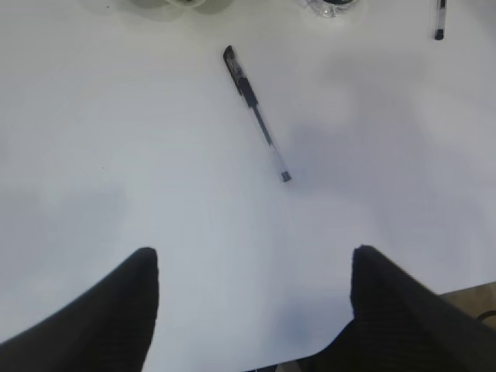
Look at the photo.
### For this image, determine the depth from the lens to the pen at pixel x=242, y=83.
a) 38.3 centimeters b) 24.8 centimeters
a

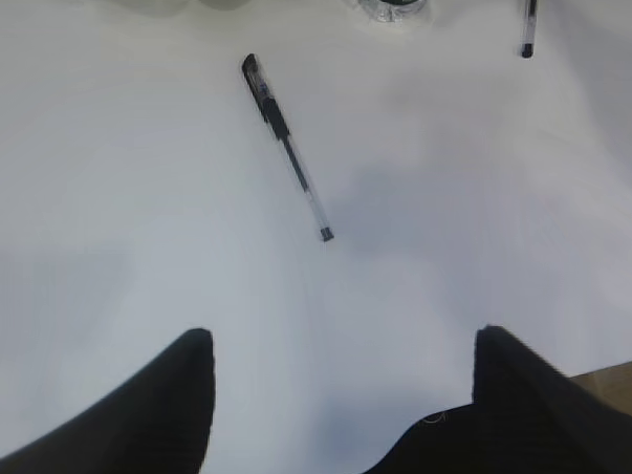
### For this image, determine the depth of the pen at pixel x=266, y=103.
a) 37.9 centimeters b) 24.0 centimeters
a

